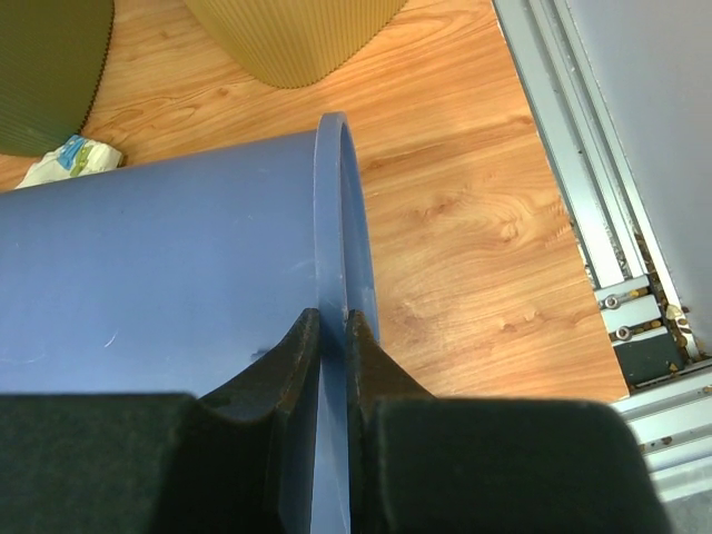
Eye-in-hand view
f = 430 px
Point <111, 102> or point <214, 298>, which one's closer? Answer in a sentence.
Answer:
Point <214, 298> sits closer.
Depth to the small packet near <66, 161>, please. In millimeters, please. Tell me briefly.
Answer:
386 millimeters from the camera.
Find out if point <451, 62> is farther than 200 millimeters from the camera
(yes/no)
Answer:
Yes.
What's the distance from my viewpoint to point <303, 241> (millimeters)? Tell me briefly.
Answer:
About 161 millimeters from the camera.
